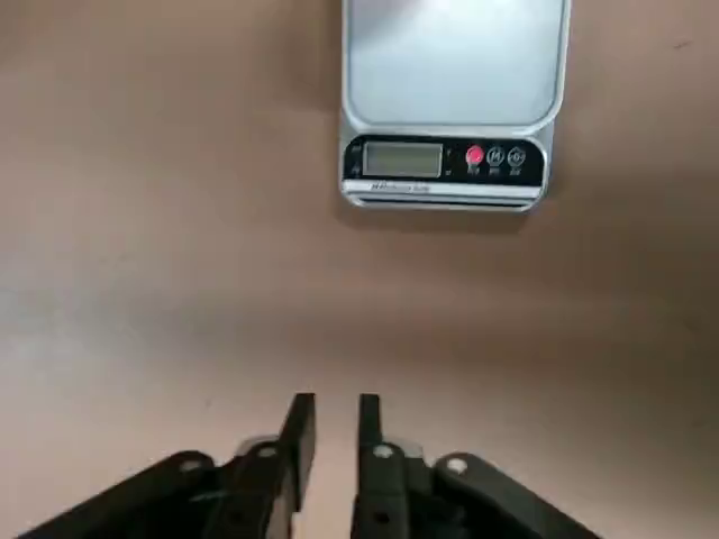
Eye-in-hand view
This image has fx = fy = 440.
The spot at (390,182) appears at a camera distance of 31.4 centimetres.
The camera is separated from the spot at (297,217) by 34.1 centimetres.
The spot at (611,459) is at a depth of 36.4 centimetres.
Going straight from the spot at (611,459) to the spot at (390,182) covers 29.7 centimetres.
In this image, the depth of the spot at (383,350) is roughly 35.7 centimetres.
